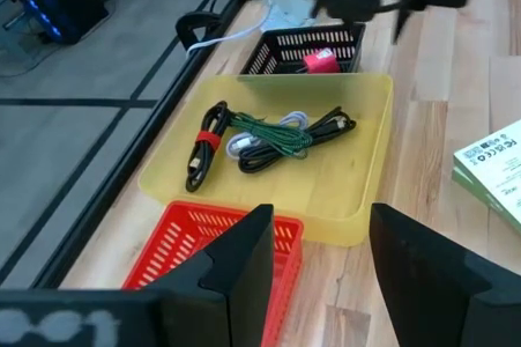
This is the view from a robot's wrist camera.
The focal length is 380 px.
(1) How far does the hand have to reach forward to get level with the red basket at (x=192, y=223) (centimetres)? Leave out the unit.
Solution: 25.5
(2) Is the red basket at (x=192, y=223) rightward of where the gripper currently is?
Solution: No
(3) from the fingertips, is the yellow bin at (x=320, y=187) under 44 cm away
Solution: Yes
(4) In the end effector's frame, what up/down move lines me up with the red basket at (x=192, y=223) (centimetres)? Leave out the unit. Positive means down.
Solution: 15.0
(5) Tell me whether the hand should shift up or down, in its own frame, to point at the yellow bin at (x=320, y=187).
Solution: down
